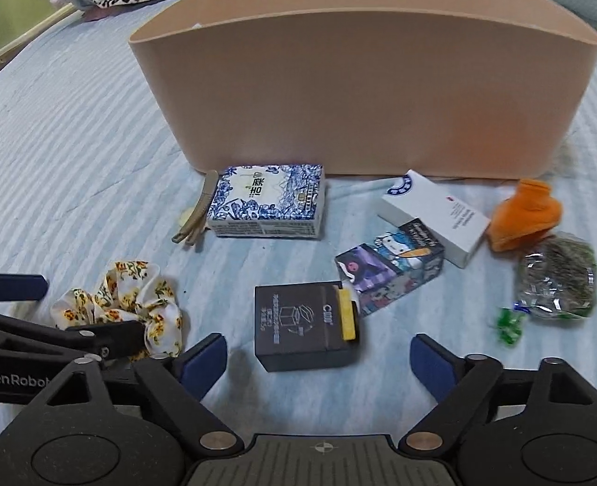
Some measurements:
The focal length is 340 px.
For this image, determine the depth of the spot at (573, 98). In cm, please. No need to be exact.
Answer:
14 cm.
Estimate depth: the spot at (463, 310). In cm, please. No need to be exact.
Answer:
17 cm.
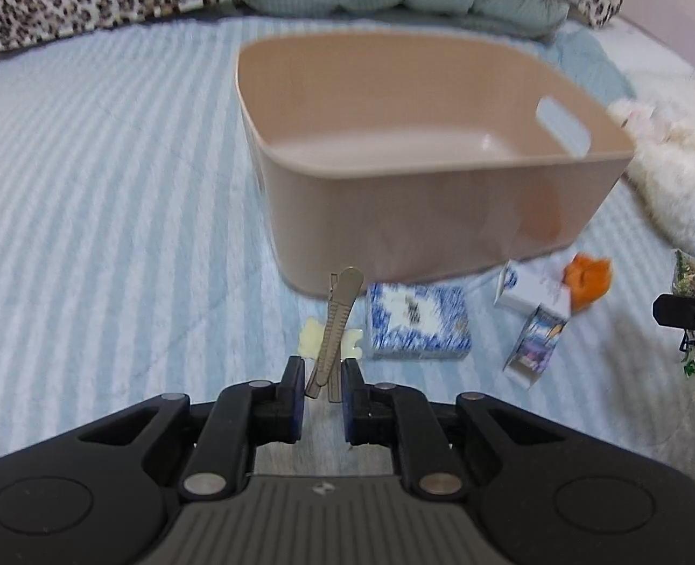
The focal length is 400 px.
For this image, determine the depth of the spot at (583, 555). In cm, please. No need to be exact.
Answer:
4 cm.
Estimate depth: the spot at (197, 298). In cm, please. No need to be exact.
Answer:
26 cm.
